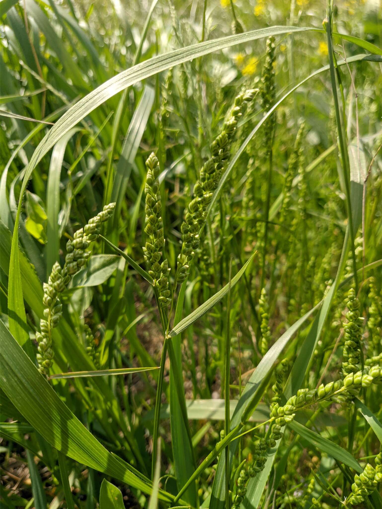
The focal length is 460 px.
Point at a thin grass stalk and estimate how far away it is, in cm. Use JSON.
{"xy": [341, 136], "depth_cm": 13.2}
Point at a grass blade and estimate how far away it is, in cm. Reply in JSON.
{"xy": [54, 200], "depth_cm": 20.0}
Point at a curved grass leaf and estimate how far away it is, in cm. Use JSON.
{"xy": [130, 153], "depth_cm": 22.5}
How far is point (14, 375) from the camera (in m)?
0.127
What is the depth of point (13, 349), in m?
0.128
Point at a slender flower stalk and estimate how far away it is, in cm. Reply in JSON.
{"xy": [208, 187], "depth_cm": 12.4}
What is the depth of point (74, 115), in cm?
14.4
